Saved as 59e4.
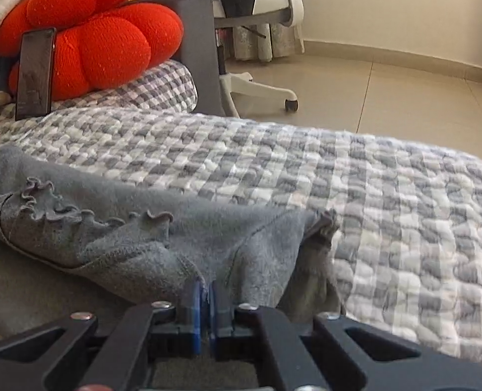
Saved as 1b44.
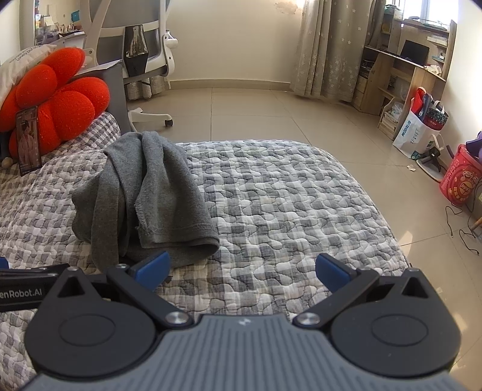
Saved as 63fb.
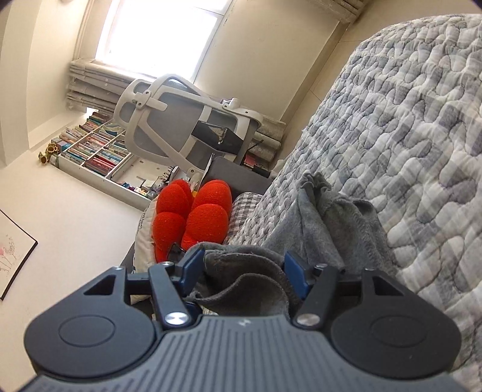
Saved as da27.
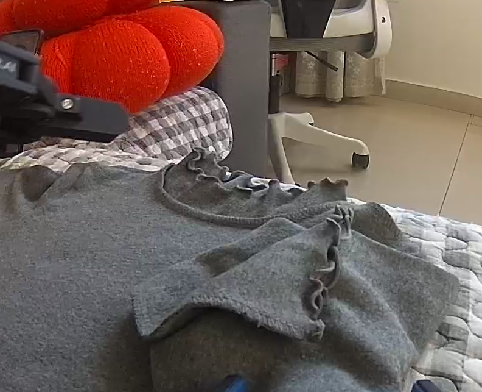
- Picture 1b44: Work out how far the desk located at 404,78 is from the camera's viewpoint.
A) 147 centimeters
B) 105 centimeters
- A
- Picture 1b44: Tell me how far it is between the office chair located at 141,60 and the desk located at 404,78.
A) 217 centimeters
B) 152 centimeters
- A
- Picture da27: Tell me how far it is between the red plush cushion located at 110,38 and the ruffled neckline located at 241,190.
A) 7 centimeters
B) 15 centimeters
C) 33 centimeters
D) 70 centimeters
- C
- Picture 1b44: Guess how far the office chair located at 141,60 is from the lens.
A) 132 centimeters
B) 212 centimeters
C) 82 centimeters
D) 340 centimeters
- C
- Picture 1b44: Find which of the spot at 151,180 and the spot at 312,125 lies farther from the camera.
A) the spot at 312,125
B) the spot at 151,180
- A
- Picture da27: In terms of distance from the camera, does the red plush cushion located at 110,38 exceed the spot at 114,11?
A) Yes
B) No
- B
